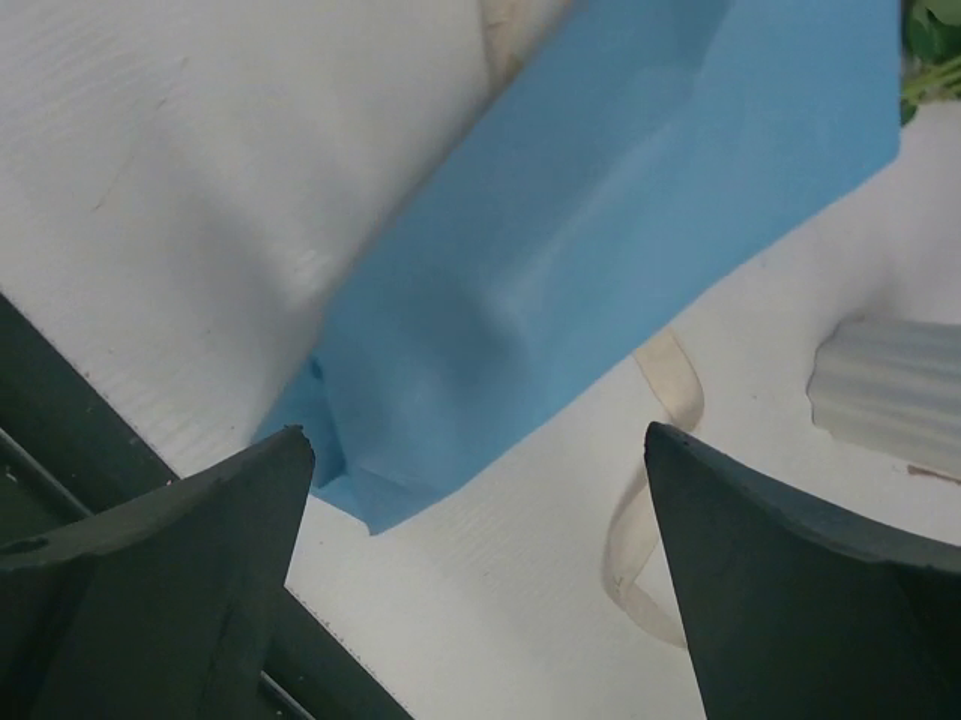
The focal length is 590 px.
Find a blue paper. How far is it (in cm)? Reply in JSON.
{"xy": [671, 134], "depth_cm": 20.0}
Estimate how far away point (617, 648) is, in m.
0.33
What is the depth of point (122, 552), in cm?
7.3
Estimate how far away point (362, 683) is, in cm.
26.5
